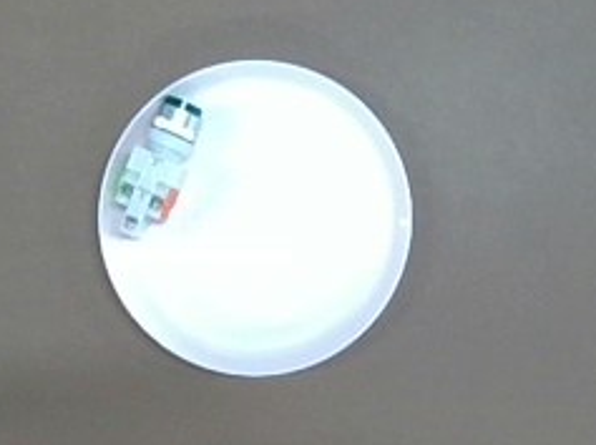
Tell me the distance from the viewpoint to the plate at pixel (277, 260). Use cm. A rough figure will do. I'd say 59 cm.
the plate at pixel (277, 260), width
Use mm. About 186 mm.
